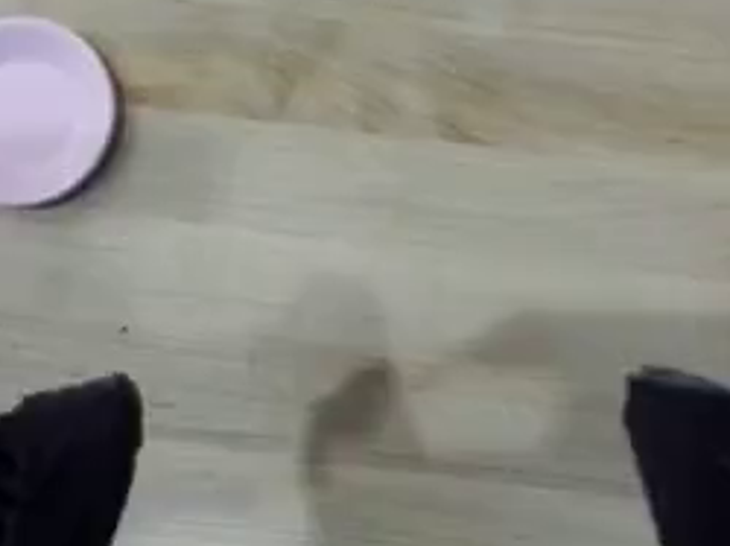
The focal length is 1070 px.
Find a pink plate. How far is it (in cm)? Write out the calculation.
Position in the image: (21, 109)
Endpoints: (21, 18), (21, 205)
Apparent size = 205 − 18 = 187 px
True size ≈ 7.8 cm
Depth = focal length × true size ÷ apparent size = 1070 × 7.8 ÷ 187 = 44.6 cm
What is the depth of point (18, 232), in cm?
44.8
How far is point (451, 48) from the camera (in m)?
0.446
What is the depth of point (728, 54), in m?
0.442
